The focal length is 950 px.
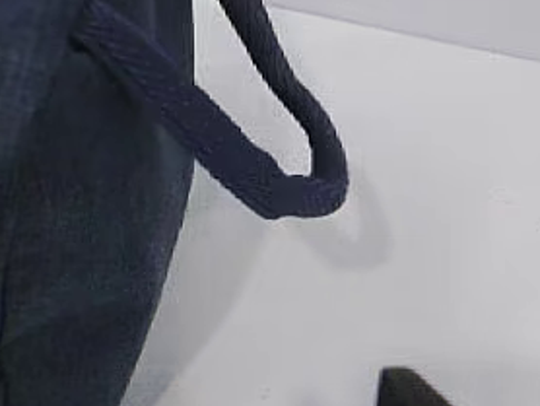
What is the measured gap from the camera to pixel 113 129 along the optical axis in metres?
0.24

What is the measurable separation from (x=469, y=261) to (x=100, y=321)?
0.655 ft

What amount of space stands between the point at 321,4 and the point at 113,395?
33.1 centimetres

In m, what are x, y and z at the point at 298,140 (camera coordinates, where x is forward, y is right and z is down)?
(0.481, 0.014, -0.031)

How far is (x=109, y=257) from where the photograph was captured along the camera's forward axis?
26.6 cm

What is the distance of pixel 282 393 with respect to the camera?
0.36m

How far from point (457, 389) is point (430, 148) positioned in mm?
147

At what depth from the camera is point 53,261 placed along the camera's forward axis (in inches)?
9.62

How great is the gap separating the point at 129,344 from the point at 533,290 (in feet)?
0.63

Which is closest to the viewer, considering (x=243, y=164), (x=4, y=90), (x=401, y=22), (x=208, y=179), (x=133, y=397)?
(x=4, y=90)

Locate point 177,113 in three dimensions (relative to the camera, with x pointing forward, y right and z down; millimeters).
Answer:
(245, -24, -23)

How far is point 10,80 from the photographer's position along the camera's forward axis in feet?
0.70

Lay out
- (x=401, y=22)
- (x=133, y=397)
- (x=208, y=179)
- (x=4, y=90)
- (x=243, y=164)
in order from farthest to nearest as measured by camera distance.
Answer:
(x=401, y=22) → (x=208, y=179) → (x=133, y=397) → (x=243, y=164) → (x=4, y=90)

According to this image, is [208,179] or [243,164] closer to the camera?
[243,164]

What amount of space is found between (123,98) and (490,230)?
24.1 centimetres

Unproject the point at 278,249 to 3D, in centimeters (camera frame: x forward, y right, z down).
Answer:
(42.3, 0.4, 2.1)

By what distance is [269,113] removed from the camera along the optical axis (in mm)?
497

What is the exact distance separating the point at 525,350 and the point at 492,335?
0.01 meters

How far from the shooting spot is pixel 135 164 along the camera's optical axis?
0.862 feet

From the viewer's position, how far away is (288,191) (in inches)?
10.63

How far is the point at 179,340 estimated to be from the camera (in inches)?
15.01

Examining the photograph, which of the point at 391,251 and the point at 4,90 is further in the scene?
the point at 391,251

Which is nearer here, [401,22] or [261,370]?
[261,370]
